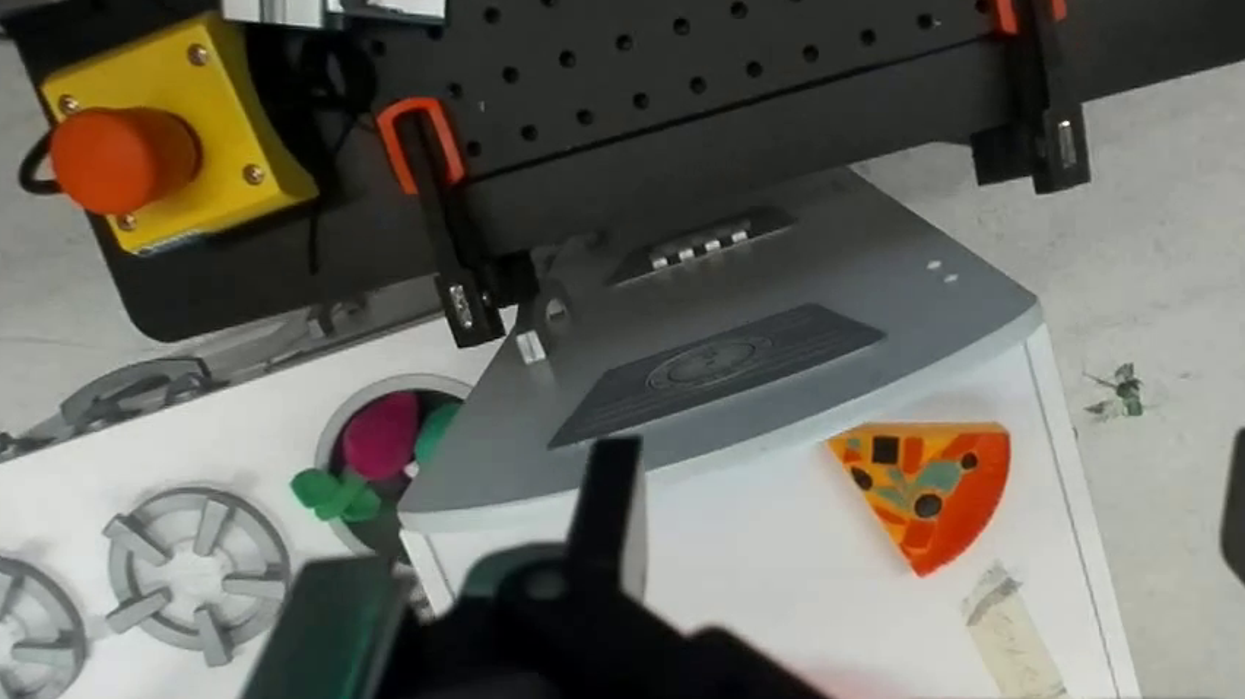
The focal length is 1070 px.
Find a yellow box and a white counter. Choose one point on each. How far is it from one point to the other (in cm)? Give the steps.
Yellow box: at (240, 146), depth ≈ 42.0 cm
White counter: at (749, 555), depth ≈ 41.9 cm
Offset across the image ≈ 25.6 cm
Depth offset = 42.0 - 41.9 = 0.1 cm
Straight-line distance = sqrt(offset across the image^2 + depth offset^2) = sqrt(25.6^2 + 0.1^2) = 25.6 cm
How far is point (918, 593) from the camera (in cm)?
42.5
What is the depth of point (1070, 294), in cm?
122.6
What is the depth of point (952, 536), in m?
0.402
